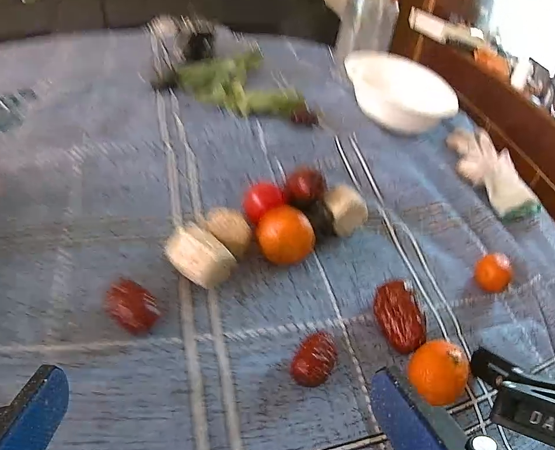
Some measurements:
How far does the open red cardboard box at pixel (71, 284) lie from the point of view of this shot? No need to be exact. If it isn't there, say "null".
null
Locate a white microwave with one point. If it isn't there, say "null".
null
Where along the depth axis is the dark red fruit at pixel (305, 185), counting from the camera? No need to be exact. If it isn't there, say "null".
226 mm
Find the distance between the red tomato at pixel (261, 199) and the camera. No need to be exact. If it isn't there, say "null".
223 mm
